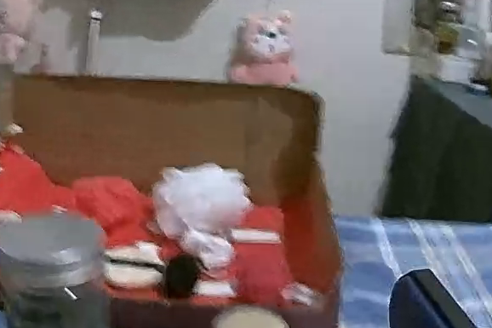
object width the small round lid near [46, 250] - 5.1 centimetres
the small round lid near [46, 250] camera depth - 24.3 centimetres
